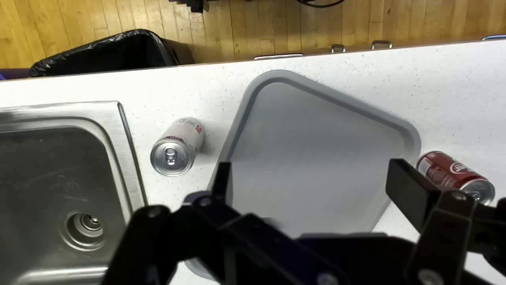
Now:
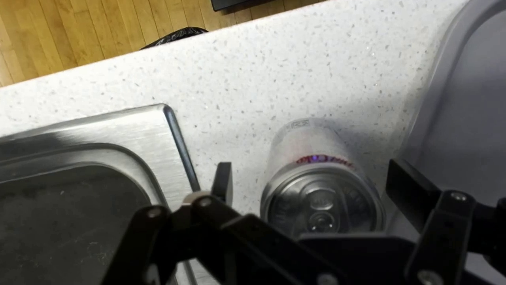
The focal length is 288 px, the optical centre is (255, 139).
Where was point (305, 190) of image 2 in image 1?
[165, 147]
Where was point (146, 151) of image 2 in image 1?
[105, 123]
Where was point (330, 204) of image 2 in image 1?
[173, 153]
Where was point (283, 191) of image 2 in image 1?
[158, 147]
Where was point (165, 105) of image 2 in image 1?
[118, 102]
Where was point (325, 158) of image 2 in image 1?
[177, 138]
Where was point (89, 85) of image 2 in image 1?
[77, 86]
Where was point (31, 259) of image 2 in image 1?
[13, 184]
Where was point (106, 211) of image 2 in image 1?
[72, 155]
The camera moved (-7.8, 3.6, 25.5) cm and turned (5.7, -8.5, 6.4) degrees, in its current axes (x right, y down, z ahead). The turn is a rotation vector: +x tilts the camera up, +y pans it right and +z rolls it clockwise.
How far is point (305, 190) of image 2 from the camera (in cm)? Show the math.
Same point in image 1: (165, 147)
Lens distortion: small
Without the rotation = (165, 147) rotated by (-5.7, 8.5, -6.4) degrees = (212, 183)
Shift in x = 212 - 305 = -93 px
Pixels from centre = 212 - 255 = -43 px
Depth = (focal length * move right - pixels from centre * move ahead) / shift = (288 * (-7.8) - (-43) * 25.5) / (-93) = (-2246.4 - (-1096.5)) / (-93) = -1149.9 / (-93) = 12.4 cm
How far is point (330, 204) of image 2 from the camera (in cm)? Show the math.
Same point in image 1: (173, 153)
Lens distortion: small
Without the rotation = (173, 153) rotated by (-5.7, 8.5, -6.4) degrees = (221, 188)
Shift in x = 221 - 330 = -109 px
Pixels from centre = 221 - 255 = -34 px
Depth = (focal length * move right - pixels from centre * move ahead) / shift = (288 * (-7.8) - (-34) * 25.5) / (-109) = (-2246.4 - (-867)) / (-109) = -1379.4 / (-109) = 12.7 cm
